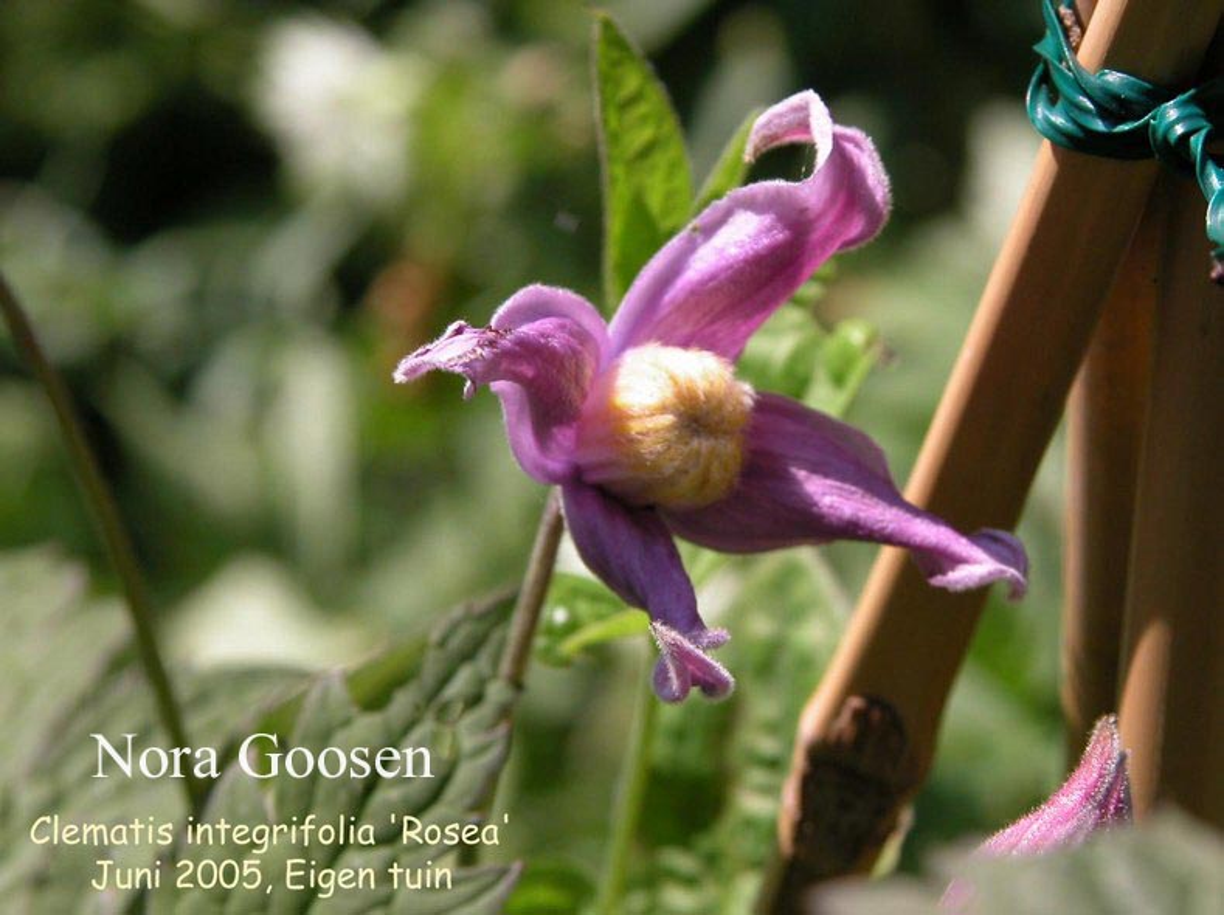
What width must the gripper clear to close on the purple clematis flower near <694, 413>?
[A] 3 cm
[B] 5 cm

[B] 5 cm

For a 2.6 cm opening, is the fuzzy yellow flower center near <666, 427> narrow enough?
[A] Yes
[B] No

[A] Yes

